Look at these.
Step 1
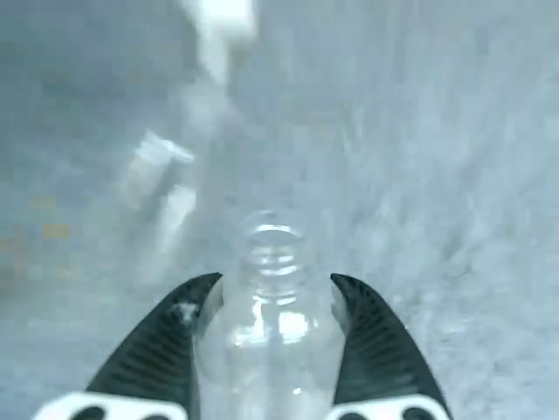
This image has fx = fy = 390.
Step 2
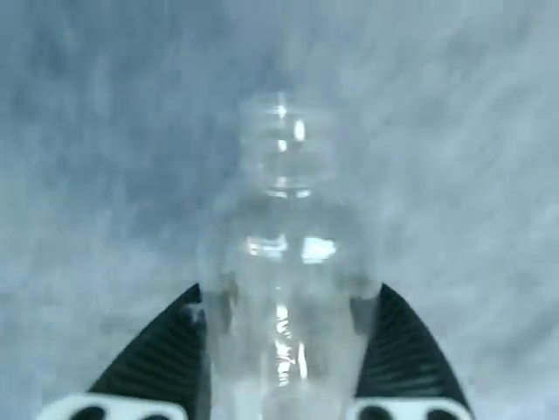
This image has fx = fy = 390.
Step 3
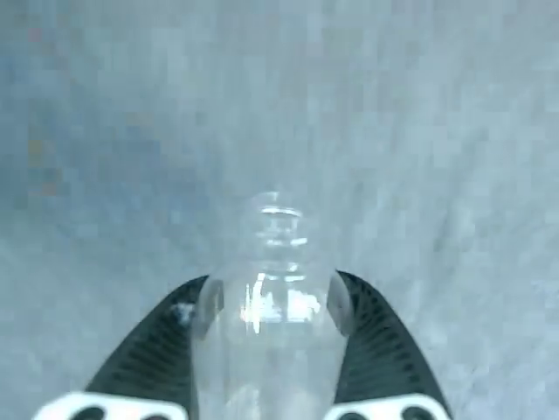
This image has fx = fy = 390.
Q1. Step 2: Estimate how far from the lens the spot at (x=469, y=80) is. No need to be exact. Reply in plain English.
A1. That's 9 centimetres.

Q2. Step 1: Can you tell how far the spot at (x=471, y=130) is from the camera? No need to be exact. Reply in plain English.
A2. 18 centimetres from the camera.

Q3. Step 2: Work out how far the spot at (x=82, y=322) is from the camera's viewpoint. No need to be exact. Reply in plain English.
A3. Estimated at 14 centimetres.

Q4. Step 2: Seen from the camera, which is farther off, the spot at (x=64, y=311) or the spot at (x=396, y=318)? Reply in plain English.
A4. The spot at (x=64, y=311), by depth.

